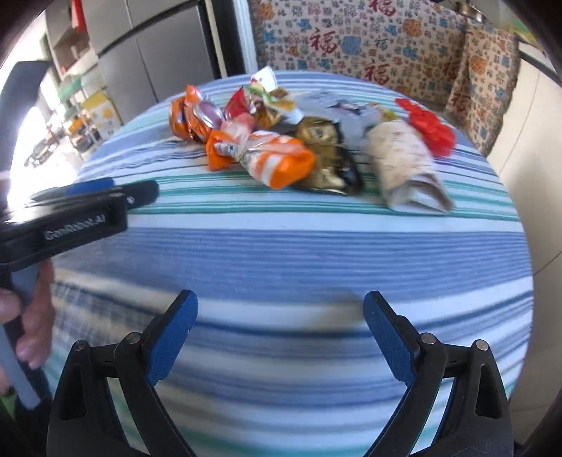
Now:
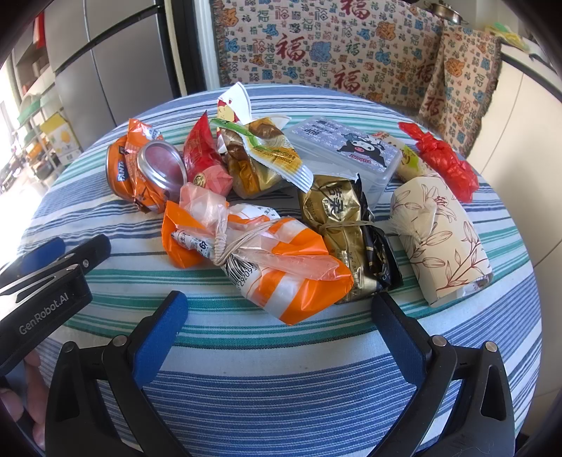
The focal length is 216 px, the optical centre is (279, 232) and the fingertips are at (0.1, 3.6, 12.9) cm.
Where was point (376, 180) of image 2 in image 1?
[351, 123]
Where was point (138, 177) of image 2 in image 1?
[193, 119]
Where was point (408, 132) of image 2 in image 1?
[401, 105]
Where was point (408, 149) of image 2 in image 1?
[390, 112]
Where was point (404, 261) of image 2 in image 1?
[371, 179]
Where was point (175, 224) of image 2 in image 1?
[216, 138]
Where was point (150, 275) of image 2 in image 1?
[193, 177]
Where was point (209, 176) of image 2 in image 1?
[241, 118]
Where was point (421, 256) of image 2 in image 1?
[377, 167]
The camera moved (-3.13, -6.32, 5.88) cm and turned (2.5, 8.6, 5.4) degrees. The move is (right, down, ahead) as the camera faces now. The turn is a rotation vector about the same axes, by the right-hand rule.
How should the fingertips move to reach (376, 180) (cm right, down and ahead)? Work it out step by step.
Same point in image 1: (351, 123)
Lens distortion: large, but it has little effect on this depth
With the camera's turn undone = (351, 123) rotated by (-2.5, -8.6, -5.4) degrees = (306, 134)
Parallax in x = 306 - 376 = -70 px
Pixels from centre = 306 - 279 = 27 px
Depth = (focal length * move right - pixels from centre * move ahead) / parallax = (216 * (-3.13) - 27 * 5.88) / (-70) = (-676.08 - 158.76) / (-70) = -834.84 / (-70) = 11.9 cm
Right of the camera ~ 5.9 cm
Down from the camera ~ -3.2 cm
Offset = (right, down, depth) - fingertips = (5.9, -3.2, 11.9) - (0.1, 3.6, 12.9) = (5.8, -6.8, -1.0) cm
Between the fingers? no
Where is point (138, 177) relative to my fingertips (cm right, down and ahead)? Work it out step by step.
Same point in image 1: (193, 119)
Lens distortion: too large to triangulate
Depth by eye ~ 12.9 cm
Right of the camera ~ -10.2 cm
Down from the camera ~ -4.0 cm
Offset = (right, down, depth) - fingertips = (-10.2, -4.0, 12.9) - (0.1, 3.6, 12.9) = (-10.3, -7.6, 0.0) cm
Between the fingers? no
